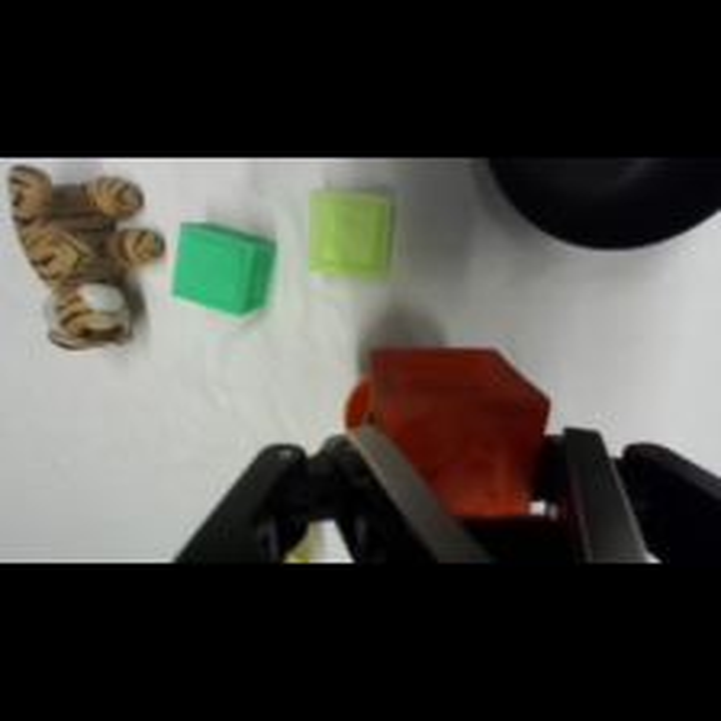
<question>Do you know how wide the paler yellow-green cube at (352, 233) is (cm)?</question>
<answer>About 5.6 cm.</answer>
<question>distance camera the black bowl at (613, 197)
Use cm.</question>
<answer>Estimated at 28.4 cm.</answer>
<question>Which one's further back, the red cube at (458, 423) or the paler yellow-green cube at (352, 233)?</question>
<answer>The paler yellow-green cube is the more distant one.</answer>
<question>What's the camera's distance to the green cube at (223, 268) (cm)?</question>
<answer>28.2 cm or so.</answer>
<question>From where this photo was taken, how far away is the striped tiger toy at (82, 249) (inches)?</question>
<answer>10.5 in.</answer>
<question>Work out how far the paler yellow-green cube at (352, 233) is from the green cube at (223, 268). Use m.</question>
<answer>That's roughly 0.097 m.</answer>
